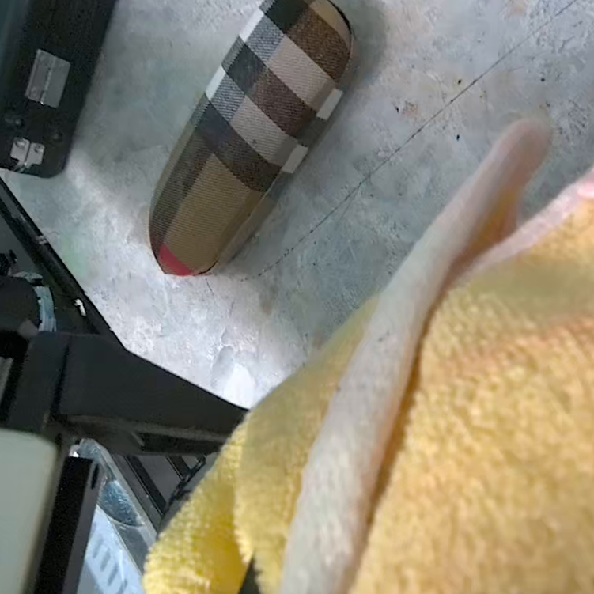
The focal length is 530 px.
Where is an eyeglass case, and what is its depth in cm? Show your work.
Pixel: (255, 130)
Endpoints: (164, 271), (332, 3)
Span in pixels = sqrt((332 - 164)**2 + (271 - 3)**2) = 316 px
Real span ~ 15.9 cm
Distance = focal length * real span / span in pixels = 530 * 15.9 / 316 = 26.7 cm
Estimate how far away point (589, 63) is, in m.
0.217
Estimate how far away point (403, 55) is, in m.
0.265
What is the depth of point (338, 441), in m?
0.077
